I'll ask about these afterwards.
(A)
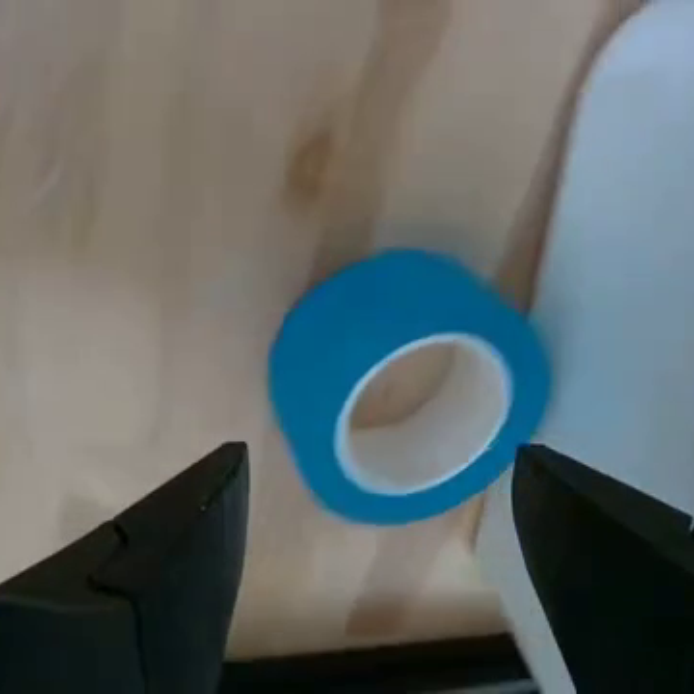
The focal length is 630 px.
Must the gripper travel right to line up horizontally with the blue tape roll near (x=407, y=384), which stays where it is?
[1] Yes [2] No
1
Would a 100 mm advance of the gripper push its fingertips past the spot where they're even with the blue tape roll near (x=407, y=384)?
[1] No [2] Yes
2
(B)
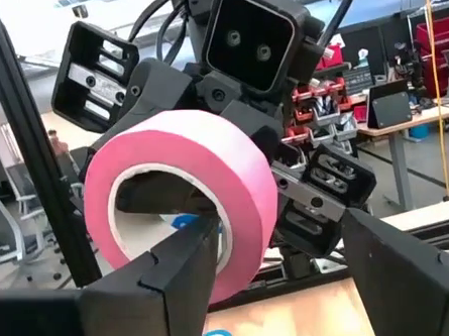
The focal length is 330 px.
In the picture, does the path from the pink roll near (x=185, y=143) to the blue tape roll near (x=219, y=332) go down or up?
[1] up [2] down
2
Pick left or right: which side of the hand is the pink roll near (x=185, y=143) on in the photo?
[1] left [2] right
1
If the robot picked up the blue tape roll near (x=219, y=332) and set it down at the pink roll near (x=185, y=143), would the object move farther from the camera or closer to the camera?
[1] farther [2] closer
2
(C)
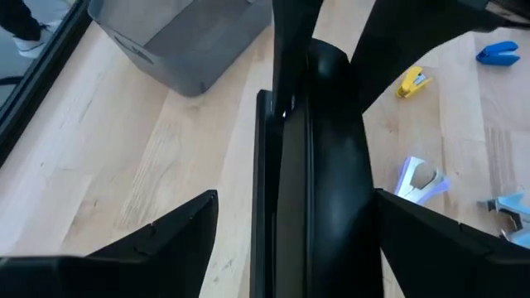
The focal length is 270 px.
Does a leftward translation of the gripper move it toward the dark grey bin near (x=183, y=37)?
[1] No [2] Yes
2
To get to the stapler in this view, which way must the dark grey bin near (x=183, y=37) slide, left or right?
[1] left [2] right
2
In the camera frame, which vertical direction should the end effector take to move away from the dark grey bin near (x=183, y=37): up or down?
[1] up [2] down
2
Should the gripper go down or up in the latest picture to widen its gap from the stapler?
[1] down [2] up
1
